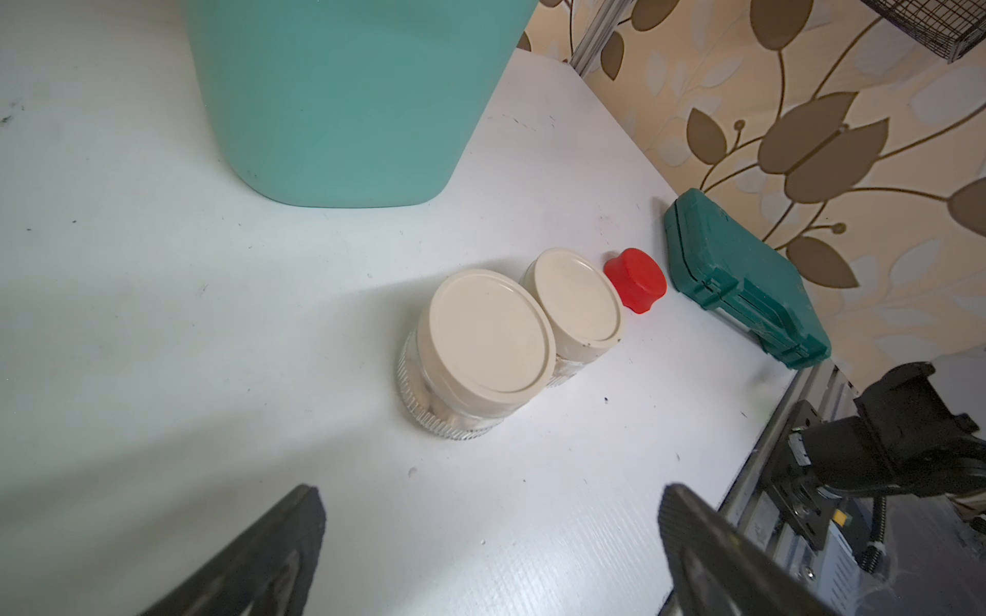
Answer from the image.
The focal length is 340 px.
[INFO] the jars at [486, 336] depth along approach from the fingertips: 10.0 cm
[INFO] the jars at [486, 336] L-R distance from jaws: 0.3 cm to the left
